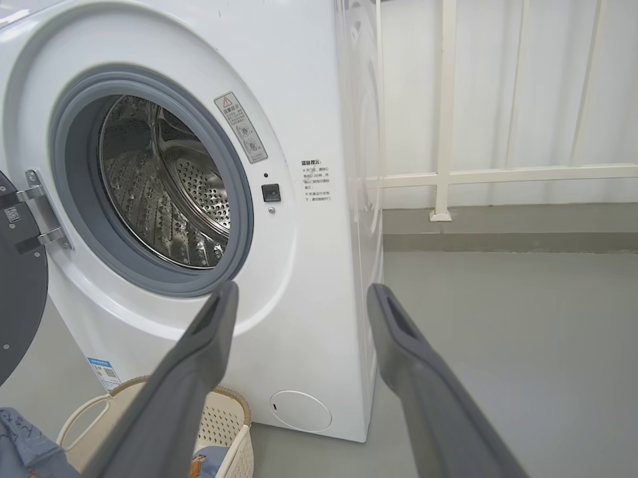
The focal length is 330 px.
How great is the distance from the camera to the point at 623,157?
1059 millimetres

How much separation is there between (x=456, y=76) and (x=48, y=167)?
110.9 cm

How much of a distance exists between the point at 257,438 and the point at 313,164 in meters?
0.52

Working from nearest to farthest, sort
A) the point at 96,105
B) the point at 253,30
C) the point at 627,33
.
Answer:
the point at 253,30 < the point at 96,105 < the point at 627,33

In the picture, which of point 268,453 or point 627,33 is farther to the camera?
point 627,33

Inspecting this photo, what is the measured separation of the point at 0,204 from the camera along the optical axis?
1.399ft

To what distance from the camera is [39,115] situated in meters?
0.42

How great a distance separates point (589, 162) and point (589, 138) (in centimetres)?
7.8

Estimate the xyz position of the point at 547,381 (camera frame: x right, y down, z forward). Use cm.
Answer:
(43.5, 27.3, 66.0)

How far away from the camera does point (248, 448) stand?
47.5cm

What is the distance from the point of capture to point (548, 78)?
1.01m

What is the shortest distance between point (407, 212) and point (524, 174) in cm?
38.7

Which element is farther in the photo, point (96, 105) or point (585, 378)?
point (585, 378)

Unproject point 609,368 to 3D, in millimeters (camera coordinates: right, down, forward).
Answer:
(564, 251, 670)

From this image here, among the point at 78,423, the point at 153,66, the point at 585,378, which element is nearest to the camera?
the point at 153,66

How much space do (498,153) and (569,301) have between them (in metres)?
0.52

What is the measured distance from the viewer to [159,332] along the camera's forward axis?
553 mm

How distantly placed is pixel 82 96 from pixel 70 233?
234 millimetres

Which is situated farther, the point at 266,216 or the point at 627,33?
the point at 627,33

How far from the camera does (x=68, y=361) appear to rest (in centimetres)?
84.2

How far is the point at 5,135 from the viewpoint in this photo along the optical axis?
17.09 inches

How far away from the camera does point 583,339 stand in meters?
0.75

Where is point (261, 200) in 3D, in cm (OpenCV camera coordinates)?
(-7.1, -4.7, 40.4)
